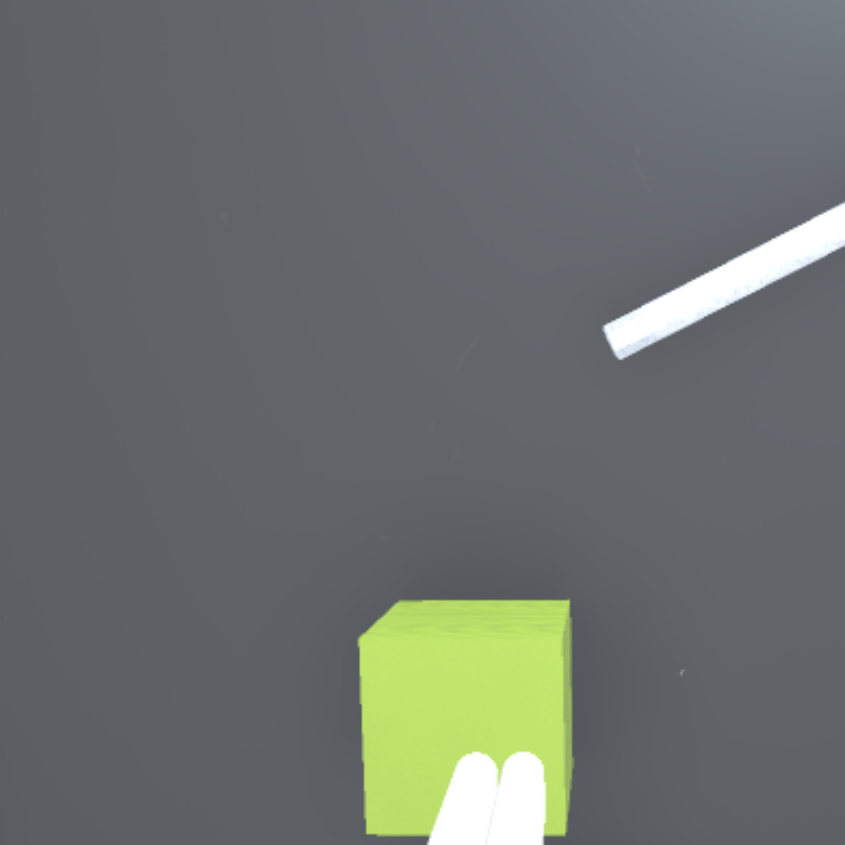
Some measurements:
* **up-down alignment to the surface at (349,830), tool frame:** Down: 2.1 in.
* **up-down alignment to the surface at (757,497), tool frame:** Up: 1.5 in.
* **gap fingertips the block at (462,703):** 3.0 in.
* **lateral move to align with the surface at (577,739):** Right: 0.5 in.
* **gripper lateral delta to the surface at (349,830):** Left: 2.0 in.
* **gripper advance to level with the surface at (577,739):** 4.7 in.
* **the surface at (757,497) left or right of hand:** Right.
